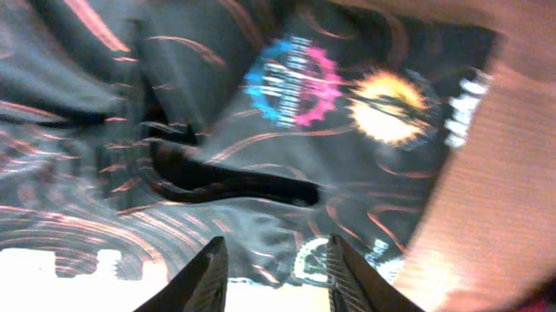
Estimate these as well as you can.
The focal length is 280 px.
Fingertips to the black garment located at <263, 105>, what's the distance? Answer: Something like 3.5 inches.
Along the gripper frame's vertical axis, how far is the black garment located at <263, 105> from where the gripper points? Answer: The gripper should go 1.2 inches up.
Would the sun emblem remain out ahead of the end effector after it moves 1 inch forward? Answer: Yep
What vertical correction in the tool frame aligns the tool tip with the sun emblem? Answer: Approximately 1.1 inches up.
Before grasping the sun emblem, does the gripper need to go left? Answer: Nope
